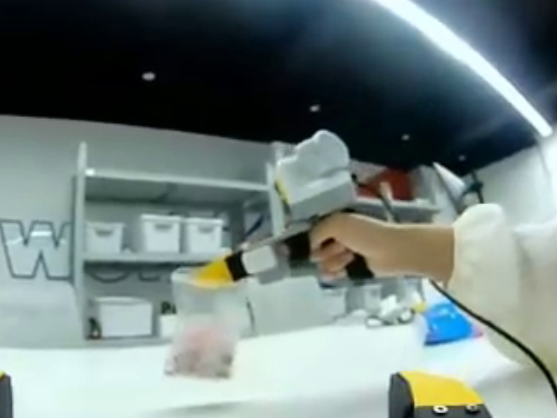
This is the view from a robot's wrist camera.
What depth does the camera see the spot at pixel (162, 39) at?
About 238.4 cm
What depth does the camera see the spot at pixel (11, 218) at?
About 234.4 cm
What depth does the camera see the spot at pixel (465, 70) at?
About 325.6 cm
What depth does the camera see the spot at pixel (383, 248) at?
About 34.3 cm
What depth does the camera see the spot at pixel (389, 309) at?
About 112.7 cm
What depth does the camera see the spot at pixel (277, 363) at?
About 68.5 cm
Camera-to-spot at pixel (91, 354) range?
About 84.9 cm
